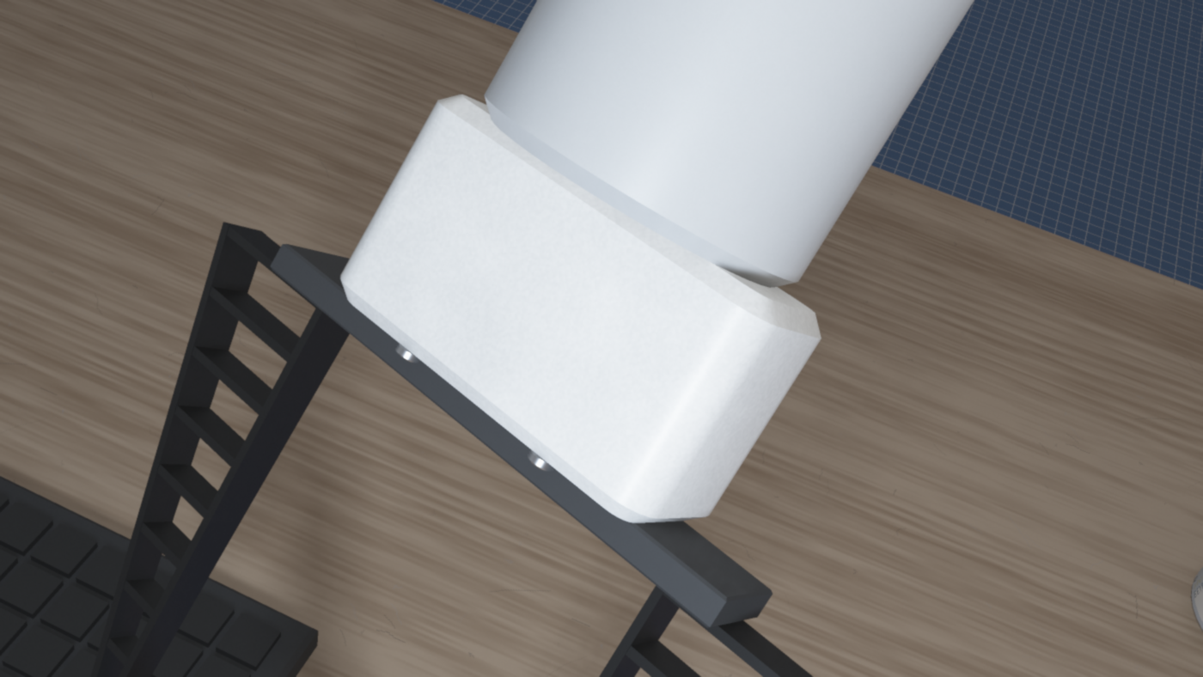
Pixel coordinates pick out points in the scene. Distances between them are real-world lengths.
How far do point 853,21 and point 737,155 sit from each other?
0.027 m

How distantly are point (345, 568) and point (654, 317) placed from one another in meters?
0.340

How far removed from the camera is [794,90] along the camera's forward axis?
0.214 m

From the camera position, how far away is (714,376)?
221 mm

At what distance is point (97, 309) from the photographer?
604 mm

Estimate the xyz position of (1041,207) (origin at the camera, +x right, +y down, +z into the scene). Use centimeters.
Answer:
(70.9, -21.1, 226.2)

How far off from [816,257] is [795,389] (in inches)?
3.82

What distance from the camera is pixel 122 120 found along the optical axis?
2.272 feet

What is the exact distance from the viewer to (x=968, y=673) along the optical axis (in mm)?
553

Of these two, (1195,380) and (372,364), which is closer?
(372,364)

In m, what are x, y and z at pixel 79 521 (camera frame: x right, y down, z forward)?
(-0.191, 0.067, 0.512)

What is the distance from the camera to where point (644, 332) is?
22.6cm

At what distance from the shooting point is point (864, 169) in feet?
0.768

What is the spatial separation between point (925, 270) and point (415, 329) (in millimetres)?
517

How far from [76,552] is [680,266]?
0.352m

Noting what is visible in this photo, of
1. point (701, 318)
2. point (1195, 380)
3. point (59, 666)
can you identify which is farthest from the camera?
point (1195, 380)

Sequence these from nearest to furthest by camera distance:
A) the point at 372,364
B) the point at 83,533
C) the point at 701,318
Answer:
the point at 701,318 → the point at 83,533 → the point at 372,364

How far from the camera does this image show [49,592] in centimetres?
48.7

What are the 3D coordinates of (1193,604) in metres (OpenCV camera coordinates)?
(0.249, 0.112, 0.591)

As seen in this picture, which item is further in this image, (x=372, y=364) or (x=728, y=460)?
(x=372, y=364)

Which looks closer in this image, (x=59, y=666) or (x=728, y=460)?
(x=728, y=460)

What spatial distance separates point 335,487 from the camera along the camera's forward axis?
56.1 cm

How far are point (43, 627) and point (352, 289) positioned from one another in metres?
0.290
